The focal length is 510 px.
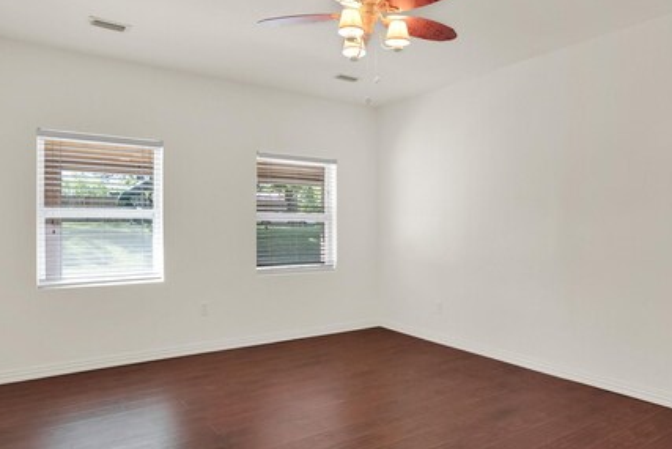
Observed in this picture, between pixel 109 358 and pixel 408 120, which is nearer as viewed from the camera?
pixel 109 358

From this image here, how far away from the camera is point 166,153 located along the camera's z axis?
4775 millimetres

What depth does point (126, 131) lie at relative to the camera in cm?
461

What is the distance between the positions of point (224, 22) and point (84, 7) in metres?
0.84

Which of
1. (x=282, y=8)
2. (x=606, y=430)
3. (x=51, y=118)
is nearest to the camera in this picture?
(x=606, y=430)

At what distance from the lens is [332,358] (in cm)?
459

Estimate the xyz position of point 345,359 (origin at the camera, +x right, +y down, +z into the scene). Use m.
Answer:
(0.10, 1.22, 4.52)

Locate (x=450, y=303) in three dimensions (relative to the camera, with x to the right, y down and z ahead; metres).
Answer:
(1.16, 0.79, 4.94)

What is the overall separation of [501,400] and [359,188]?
314 cm

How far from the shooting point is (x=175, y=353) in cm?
478

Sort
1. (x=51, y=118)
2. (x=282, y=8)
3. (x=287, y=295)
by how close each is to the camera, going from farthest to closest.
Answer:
1. (x=287, y=295)
2. (x=51, y=118)
3. (x=282, y=8)

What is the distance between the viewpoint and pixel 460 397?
11.3ft

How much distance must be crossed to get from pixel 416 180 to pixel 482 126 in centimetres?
105

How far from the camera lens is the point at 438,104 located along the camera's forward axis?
511cm

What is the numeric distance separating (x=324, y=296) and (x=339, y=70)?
2.40 metres

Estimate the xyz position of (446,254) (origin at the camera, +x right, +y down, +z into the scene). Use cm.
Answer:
(113, 30, 500)

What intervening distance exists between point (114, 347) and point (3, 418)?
118 centimetres

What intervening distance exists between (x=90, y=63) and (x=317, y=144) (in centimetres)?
214

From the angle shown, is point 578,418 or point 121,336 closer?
point 578,418

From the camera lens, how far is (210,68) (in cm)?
471

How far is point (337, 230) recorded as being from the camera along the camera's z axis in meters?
5.72

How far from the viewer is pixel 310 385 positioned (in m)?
3.85

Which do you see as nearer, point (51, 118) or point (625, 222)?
point (625, 222)
